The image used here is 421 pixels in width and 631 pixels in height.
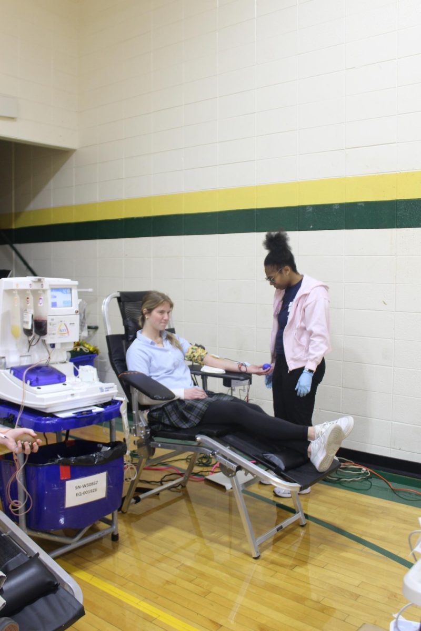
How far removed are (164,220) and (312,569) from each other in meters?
3.07

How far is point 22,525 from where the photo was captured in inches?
93.0

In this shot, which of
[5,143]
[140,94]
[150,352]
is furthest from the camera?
[5,143]

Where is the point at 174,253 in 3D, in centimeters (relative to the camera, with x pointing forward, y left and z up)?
(462, 30, 51)

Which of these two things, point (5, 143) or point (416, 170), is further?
point (5, 143)

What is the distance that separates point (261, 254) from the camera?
4074 millimetres

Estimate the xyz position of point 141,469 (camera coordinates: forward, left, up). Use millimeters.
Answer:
(2957, 367, -819)

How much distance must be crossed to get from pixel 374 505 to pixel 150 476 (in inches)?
52.7

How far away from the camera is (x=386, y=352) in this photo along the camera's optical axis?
139 inches

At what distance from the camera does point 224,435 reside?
2.76m

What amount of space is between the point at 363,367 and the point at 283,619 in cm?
189

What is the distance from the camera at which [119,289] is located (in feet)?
16.8

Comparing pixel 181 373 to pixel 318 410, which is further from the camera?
pixel 318 410

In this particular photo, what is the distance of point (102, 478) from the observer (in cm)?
245

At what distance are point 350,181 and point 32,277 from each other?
2112mm

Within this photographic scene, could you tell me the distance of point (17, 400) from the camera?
8.00ft

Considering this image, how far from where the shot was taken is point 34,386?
2443mm

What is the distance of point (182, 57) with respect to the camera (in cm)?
446

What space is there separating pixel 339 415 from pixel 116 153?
3027 millimetres

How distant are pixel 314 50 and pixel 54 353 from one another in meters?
2.64

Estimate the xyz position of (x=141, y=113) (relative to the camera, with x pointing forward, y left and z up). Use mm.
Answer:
(4785, 589, 1731)

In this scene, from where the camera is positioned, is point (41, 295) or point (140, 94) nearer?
point (41, 295)

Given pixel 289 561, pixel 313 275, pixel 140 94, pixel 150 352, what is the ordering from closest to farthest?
1. pixel 289 561
2. pixel 150 352
3. pixel 313 275
4. pixel 140 94
